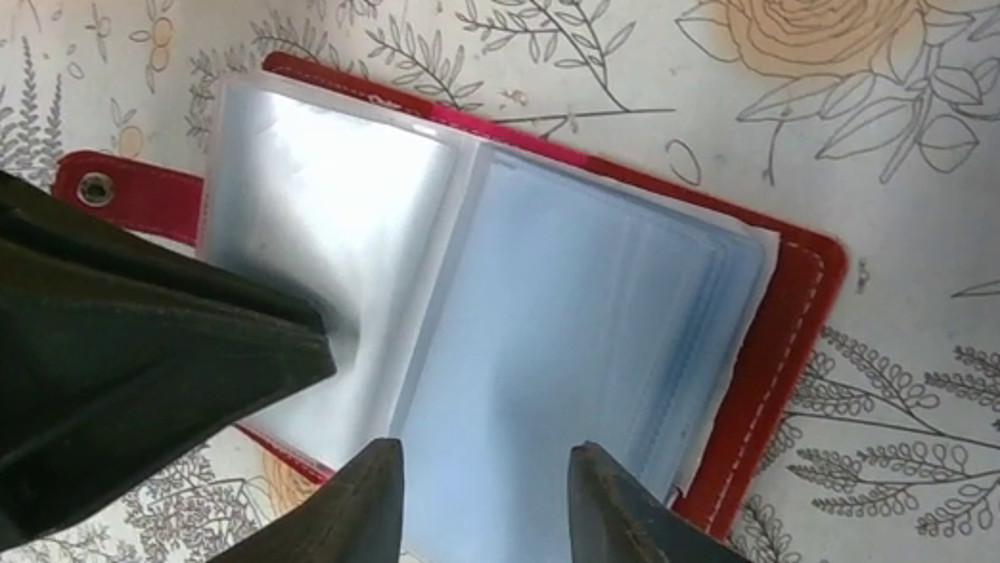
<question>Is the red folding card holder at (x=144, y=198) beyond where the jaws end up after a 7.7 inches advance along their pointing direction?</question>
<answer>no</answer>
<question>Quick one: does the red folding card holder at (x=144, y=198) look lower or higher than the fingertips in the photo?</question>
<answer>higher</answer>
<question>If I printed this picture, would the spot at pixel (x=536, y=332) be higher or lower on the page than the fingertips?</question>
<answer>higher</answer>
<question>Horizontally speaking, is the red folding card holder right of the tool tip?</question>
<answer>no</answer>
